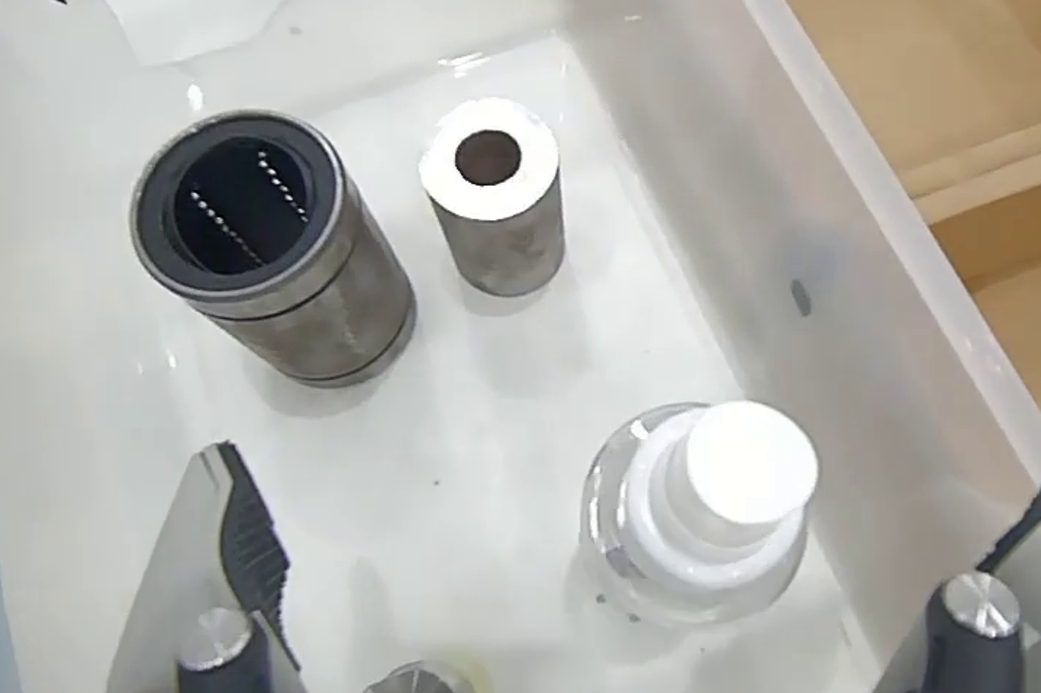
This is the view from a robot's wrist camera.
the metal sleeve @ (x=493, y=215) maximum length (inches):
2.4
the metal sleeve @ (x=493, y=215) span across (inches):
1.4
